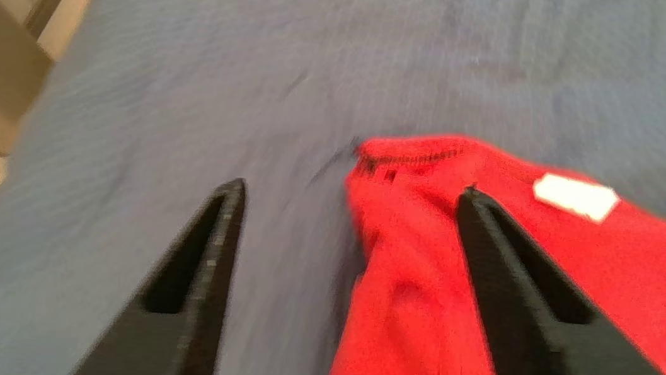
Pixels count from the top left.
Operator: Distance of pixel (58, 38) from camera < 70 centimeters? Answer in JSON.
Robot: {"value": false}
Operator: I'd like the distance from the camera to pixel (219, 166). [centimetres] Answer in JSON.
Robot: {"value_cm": 20.2}
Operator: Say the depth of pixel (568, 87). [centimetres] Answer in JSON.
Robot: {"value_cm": 23.7}
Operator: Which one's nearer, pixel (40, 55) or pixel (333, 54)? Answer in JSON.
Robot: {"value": "pixel (333, 54)"}
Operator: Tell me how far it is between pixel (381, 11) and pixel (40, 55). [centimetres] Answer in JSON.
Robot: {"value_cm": 96.6}
